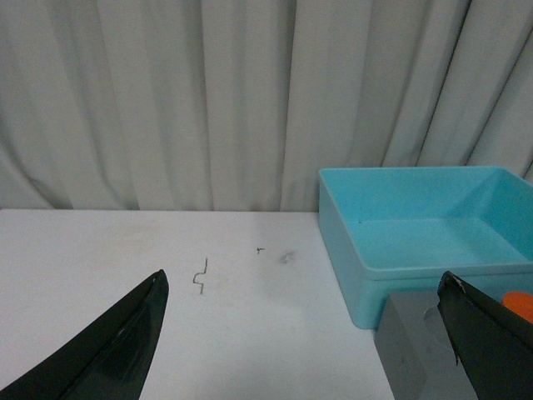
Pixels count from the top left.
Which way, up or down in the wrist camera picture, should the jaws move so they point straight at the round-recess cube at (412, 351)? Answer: down
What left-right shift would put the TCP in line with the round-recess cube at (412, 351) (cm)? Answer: right: 11.7 cm
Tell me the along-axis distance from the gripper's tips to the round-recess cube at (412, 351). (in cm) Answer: ~10.5 cm
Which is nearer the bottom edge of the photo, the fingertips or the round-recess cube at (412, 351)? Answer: the round-recess cube at (412, 351)
